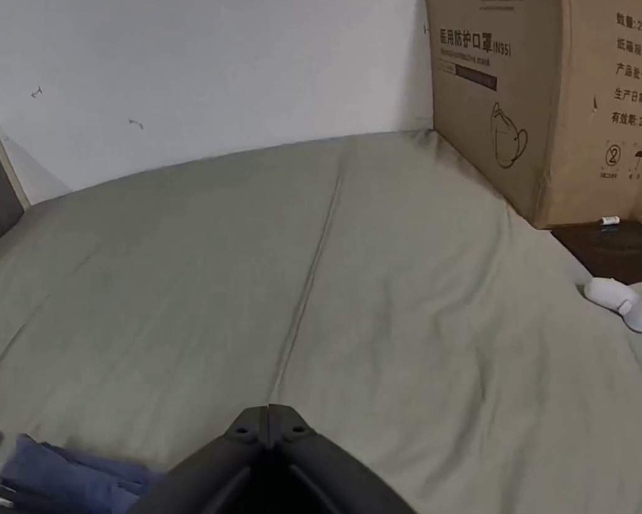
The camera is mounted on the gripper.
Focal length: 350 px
Could you estimate how much farther the spot at pixel (390, 230) is from the camera than the spot at pixel (549, 295)? Round it. Answer in a sentence.
=> The depth gap between the spot at pixel (549, 295) and the farther spot at pixel (390, 230) is 15 centimetres.
Estimate how far from the lens the spot at pixel (501, 44) is. Round it. Use a full sentence.
=> The camera's distance to the spot at pixel (501, 44) comes out to 54 centimetres.
Could you work out the distance between the spot at pixel (96, 57) and the spot at pixel (118, 402)? Round it. Answer in a sentence.
=> Taking depth into account, the spot at pixel (96, 57) and the spot at pixel (118, 402) are 102 centimetres apart.
